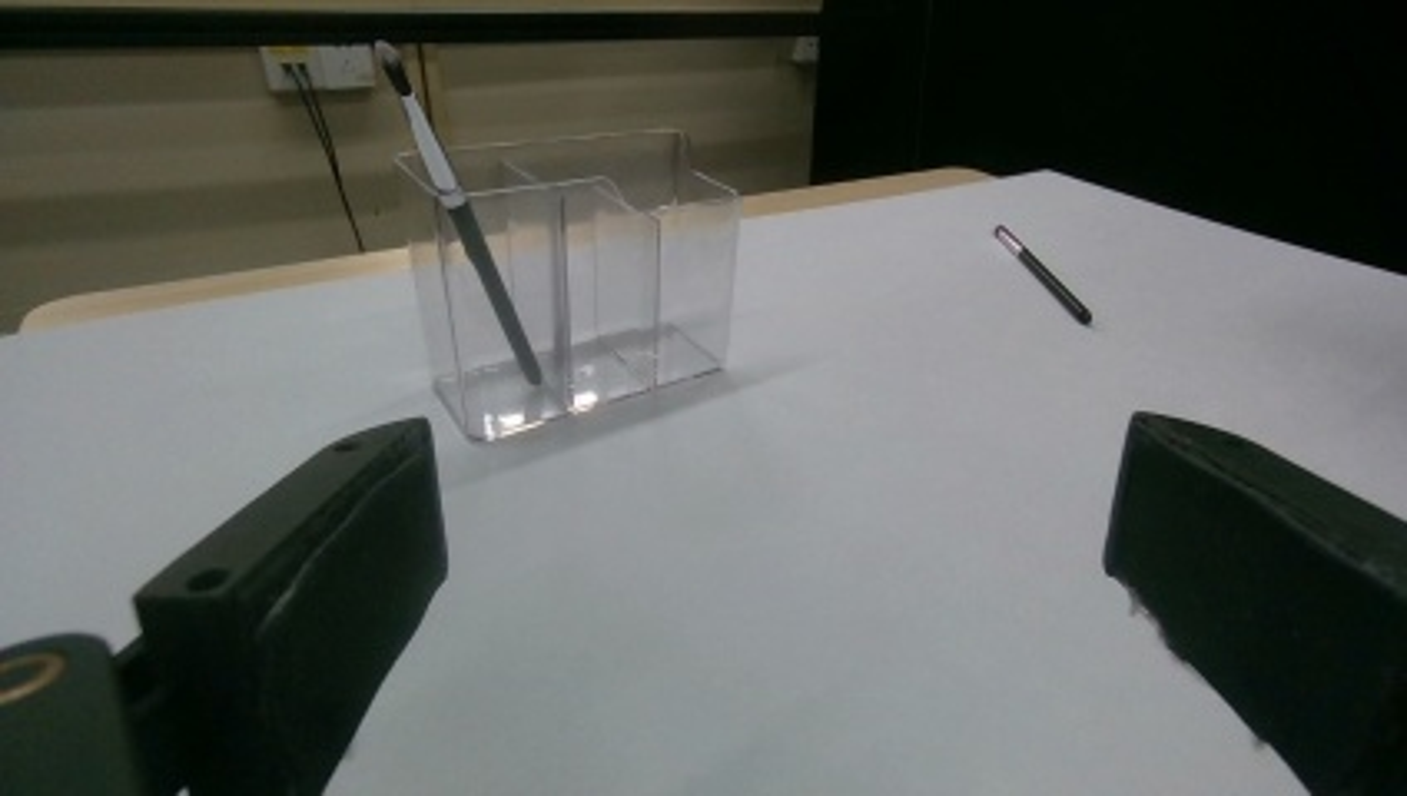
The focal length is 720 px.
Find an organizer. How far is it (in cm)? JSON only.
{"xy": [608, 223], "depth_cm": 27.1}
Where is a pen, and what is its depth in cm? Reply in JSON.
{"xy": [433, 154], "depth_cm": 22.7}
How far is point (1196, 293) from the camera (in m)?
0.46
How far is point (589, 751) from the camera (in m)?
0.18
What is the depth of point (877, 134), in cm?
151.4
